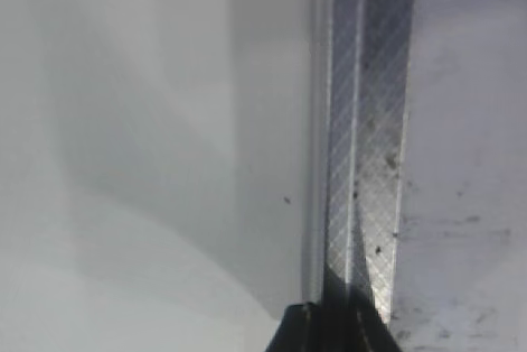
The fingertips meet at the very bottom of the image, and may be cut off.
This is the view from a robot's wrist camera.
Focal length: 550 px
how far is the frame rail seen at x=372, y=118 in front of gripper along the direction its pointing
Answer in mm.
21 mm.
